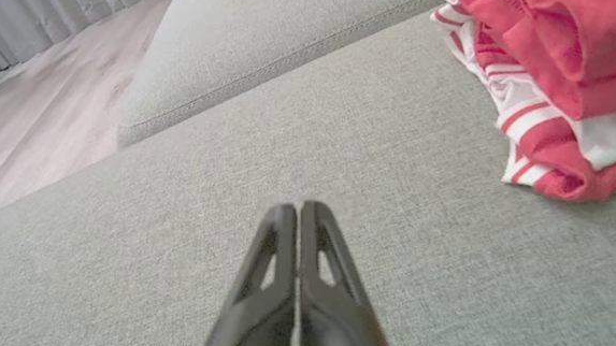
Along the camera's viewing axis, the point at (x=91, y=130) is 70 inches out.
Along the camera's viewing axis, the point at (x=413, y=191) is 9 inches out.
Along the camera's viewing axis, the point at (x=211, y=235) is 11 inches out.
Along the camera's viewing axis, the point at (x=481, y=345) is 7 inches out.
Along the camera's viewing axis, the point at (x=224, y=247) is 10 inches out.
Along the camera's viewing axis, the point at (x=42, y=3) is 139 inches out.
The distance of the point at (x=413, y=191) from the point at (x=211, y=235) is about 4 inches.
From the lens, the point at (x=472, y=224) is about 8 inches away.
